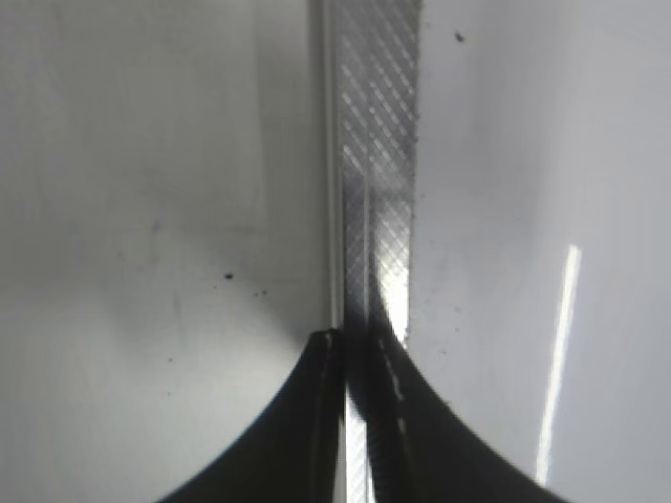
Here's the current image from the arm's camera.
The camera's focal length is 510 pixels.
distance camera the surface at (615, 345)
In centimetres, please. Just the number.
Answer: 14.3
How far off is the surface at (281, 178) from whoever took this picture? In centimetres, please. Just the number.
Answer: 10.9
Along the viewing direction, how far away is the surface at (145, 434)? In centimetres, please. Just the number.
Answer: 12.4
